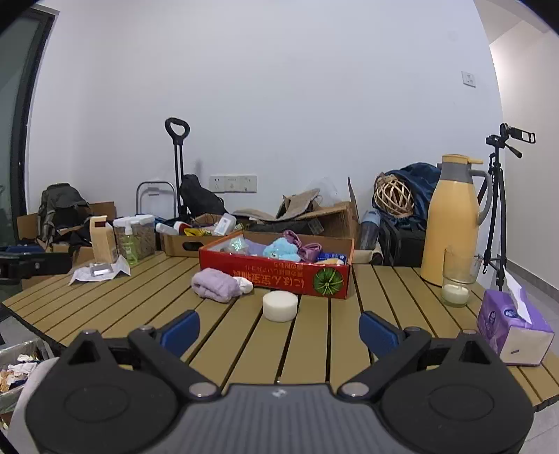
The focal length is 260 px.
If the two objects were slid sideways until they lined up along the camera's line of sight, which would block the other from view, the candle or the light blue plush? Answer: the candle
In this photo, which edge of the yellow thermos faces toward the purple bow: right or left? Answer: left
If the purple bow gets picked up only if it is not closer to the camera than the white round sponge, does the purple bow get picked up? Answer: yes
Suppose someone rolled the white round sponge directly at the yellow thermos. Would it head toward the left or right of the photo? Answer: right
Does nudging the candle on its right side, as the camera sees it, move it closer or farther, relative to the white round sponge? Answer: closer
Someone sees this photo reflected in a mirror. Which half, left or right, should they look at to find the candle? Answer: left
